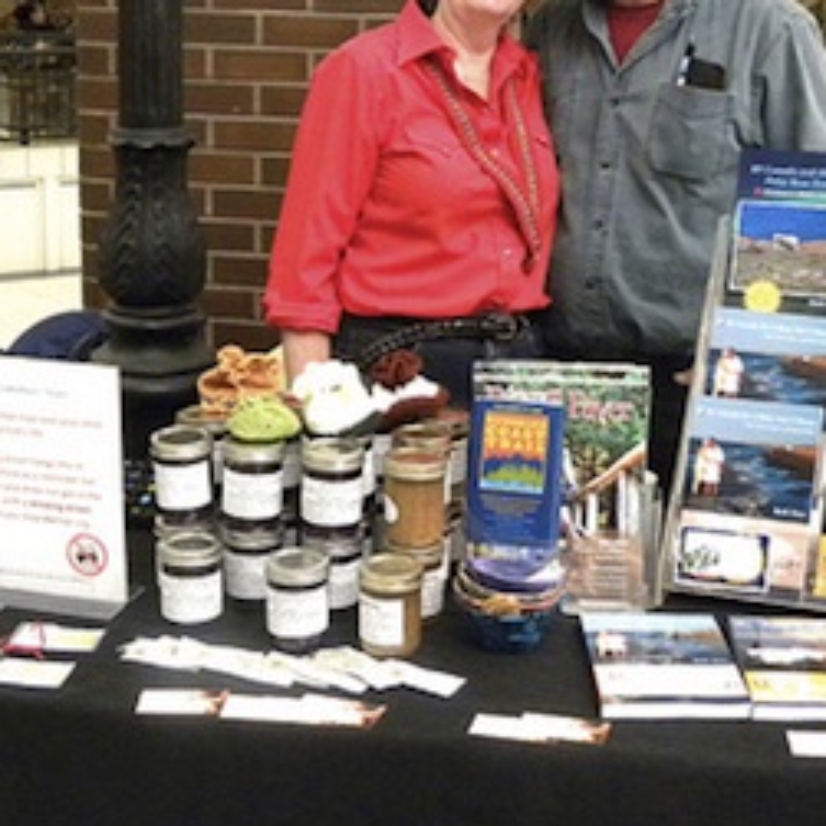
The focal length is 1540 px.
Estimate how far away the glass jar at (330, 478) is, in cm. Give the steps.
Edges: (334, 438), (334, 529)
Physical size ≈ 12.0 cm
Size in the image = 529 - 438 = 91 px
Distance = focal length · physical size / size in the image = 1540 · 12.0 / 91 = 203.1 cm
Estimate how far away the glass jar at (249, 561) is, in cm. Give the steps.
Edges: (253, 521), (253, 601)
Physical size ≈ 10.9 cm
Size in the image = 601 - 521 = 80 px
Distance = focal length · physical size / size in the image = 1540 · 10.9 / 80 = 209.8 cm
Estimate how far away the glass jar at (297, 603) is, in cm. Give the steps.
Edges: (297, 546), (297, 648)
Physical size ≈ 13.1 cm
Size in the image = 648 - 546 = 102 px
Distance = focal length · physical size / size in the image = 1540 · 13.1 / 102 = 197.8 cm
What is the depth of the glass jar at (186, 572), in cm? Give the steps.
Edges: (190, 530), (190, 626)
Physical size ≈ 12.8 cm
Size in the image = 626 - 530 = 96 px
Distance = focal length · physical size / size in the image = 1540 · 12.8 / 96 = 205.3 cm
